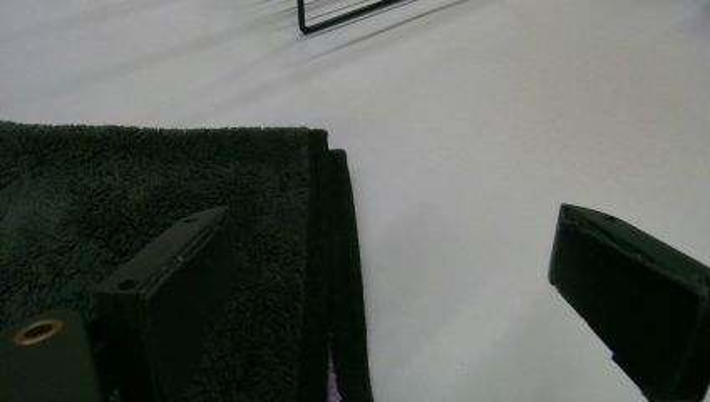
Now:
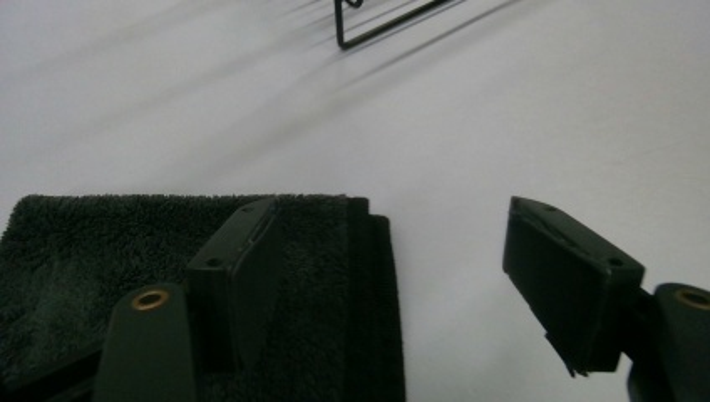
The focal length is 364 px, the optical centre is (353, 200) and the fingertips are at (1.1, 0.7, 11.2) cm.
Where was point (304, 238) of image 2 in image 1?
[269, 160]
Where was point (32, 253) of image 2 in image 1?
[2, 172]
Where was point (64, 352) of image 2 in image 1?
[33, 251]
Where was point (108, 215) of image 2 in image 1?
[82, 138]
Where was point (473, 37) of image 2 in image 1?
[417, 29]
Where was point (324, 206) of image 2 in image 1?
[287, 134]
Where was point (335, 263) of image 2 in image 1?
[298, 179]
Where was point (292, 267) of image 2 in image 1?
[260, 181]
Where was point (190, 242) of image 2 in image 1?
[161, 167]
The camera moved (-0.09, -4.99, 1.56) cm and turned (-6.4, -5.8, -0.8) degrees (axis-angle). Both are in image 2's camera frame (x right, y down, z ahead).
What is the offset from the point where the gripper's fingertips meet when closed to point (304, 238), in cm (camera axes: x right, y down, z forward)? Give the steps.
In image 1: (269, 160)
Lens distortion: small
With the camera's turn undone = (269, 160) rotated by (6.4, 5.8, 0.8) degrees = (307, 118)
Shift in y = 118 - 238 = -120 px
Pixels from centre = 118 - 200 = -82 px
Depth = (focal length * move down - pixels from centre * move ahead) / shift = (364 * (-4.99) - (-82) * 1.56) / (-120) = (-1816.36 - (-127.92)) / (-120) = -1688.44 / (-120) = 14.1 cm
Right of the camera = (x - centre x) * depth / focal length = (304 - 353) * 14.1 / 364 = -1.9 cm
Down from the camera = (y - centre y) * depth / focal length = (238 - 200) * 14.1 / 364 = 1.5 cm
From the fingertips = (right, down, depth) - fingertips = (-1.9, 1.5, 14.1) - (1.1, 0.7, 11.2) = (-3.0, 0.8, 2.9) cm
Between the fingers? no
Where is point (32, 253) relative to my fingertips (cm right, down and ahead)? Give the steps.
In image 1: (2, 172)
Lens distortion: small
With the camera's turn undone = (2, 172) rotated by (6.4, 5.8, 0.8) degrees = (63, 130)
Shift in y = 130 - 253 = -123 px
Pixels from centre = 130 - 200 = -70 px
Depth = (focal length * move down - pixels from centre * move ahead) / shift = (364 * (-4.99) - (-70) * 1.56) / (-123) = (-1816.36 - (-109.2)) / (-123) = -1707.16 / (-123) = 13.9 cm
Right of the camera ≈ -12.4 cm
Down from the camera ≈ 2.1 cm
From the fingertips = (right, down, depth) - fingertips = (-12.4, 2.1, 13.9) - (1.1, 0.7, 11.2) = (-13.5, 1.4, 2.7) cm
Between the fingers? no
